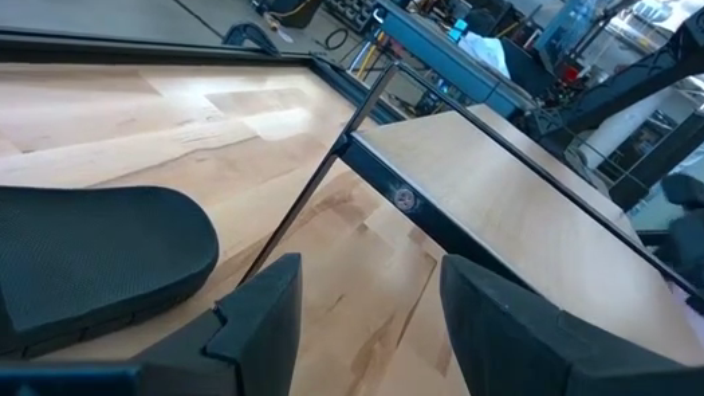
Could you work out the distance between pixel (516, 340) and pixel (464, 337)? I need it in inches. 0.8 in
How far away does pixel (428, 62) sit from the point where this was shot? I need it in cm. 103.1 cm
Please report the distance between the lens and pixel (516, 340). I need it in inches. 2.8 in
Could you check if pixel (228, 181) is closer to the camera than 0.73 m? Yes
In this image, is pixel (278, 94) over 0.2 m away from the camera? Yes
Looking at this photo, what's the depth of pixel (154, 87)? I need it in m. 0.378 m
